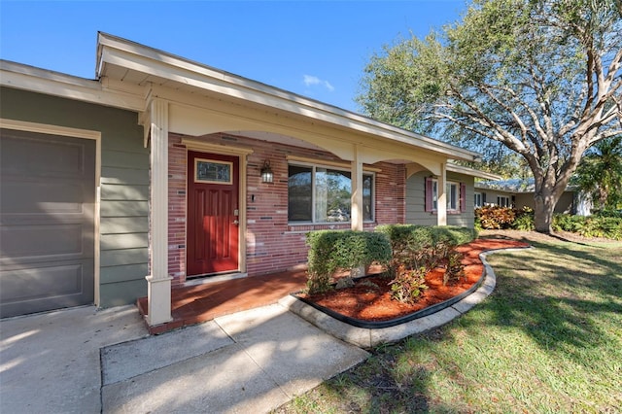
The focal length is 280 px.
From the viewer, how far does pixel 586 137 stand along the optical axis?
9.48m

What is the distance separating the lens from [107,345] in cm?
267

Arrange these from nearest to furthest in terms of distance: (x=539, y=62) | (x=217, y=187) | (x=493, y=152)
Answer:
1. (x=217, y=187)
2. (x=539, y=62)
3. (x=493, y=152)

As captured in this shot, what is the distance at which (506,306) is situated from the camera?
3523 millimetres

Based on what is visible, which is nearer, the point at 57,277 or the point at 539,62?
the point at 57,277

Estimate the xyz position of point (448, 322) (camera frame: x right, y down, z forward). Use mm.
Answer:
(1528, 1280, 3092)

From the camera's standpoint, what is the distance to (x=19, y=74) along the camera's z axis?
272cm

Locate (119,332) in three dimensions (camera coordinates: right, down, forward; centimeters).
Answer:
(-201, 132, 292)

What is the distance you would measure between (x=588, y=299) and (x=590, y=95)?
886cm

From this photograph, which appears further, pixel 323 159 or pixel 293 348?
pixel 323 159

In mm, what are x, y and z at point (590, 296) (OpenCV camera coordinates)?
(3921, 1262, 3904)

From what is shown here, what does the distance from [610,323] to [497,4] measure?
8422 millimetres

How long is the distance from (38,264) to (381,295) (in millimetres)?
4226

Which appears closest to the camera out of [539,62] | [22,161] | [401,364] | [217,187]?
[401,364]

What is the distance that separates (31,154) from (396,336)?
15.0 ft

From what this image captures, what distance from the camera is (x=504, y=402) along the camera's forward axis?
1948mm

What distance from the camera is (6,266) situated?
3186 millimetres

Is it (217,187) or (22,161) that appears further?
(217,187)

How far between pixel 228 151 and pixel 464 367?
13.9 ft

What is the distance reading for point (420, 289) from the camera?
142 inches

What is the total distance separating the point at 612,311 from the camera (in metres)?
3.41

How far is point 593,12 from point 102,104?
9968 mm

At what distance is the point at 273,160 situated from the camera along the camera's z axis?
17.1ft
